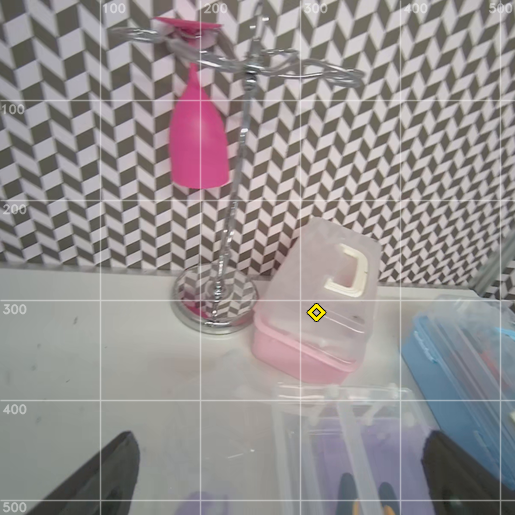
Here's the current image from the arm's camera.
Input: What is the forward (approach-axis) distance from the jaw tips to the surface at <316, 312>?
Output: About 0.238 metres.
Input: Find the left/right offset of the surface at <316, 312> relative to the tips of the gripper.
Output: It comes to 0.070 metres to the right.
